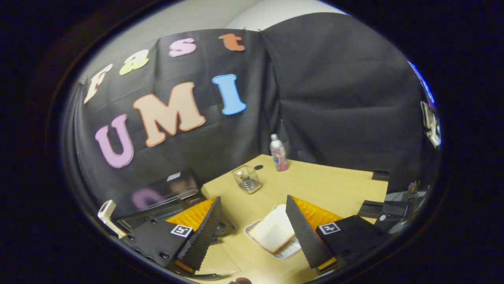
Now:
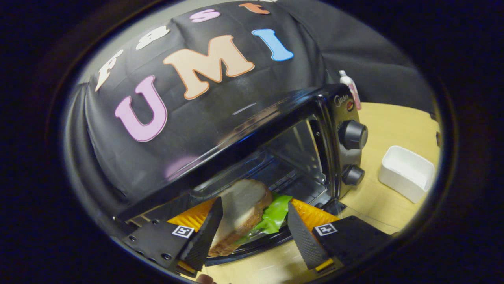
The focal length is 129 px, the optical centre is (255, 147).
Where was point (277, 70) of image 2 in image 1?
[225, 125]
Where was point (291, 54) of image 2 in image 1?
[243, 106]
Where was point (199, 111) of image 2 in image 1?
[156, 155]
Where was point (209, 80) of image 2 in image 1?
[165, 131]
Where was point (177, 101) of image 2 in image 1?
[141, 144]
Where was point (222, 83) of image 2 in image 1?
[175, 135]
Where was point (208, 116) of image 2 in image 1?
[161, 161]
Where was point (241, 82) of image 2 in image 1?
[192, 135]
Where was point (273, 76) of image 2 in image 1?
[220, 131]
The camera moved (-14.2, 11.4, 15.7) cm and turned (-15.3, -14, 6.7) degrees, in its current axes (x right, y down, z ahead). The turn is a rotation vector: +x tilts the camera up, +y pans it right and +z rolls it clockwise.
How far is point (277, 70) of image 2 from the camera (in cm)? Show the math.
Same point in image 1: (225, 125)
Lens distortion: too large to triangulate
Depth ≈ 53.9 cm
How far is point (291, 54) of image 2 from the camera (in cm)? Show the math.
Same point in image 1: (243, 106)
Lens distortion: too large to triangulate
Depth ≈ 53.4 cm
